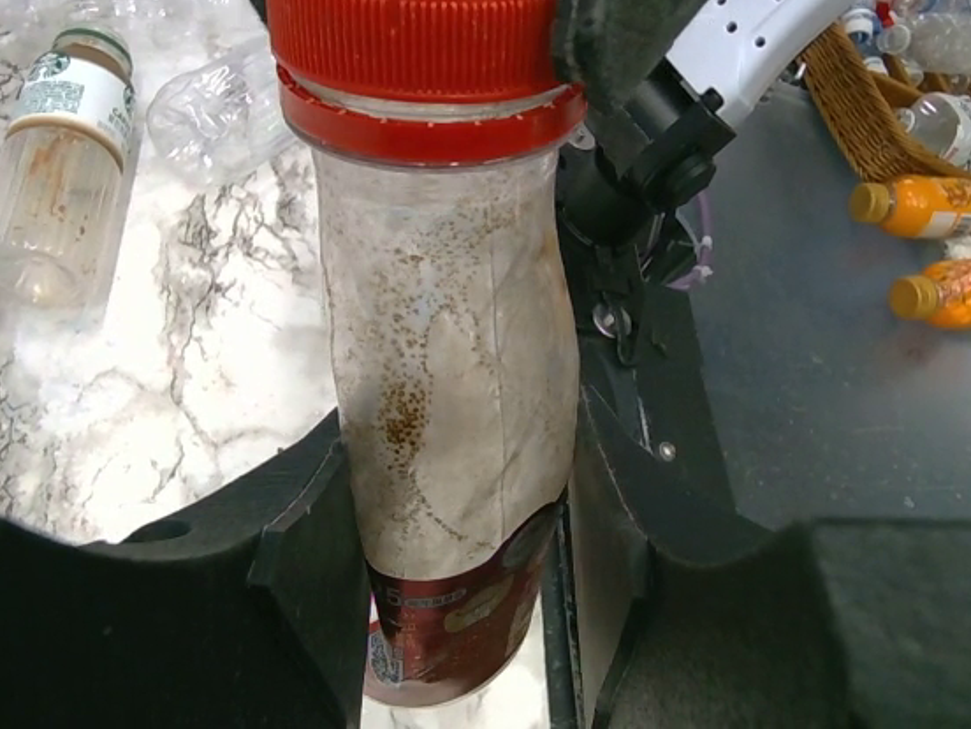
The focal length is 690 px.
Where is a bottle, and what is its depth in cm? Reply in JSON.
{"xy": [957, 293], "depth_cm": 62.5}
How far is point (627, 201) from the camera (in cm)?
47.2
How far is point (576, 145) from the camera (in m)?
0.573
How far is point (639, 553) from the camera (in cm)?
6.7
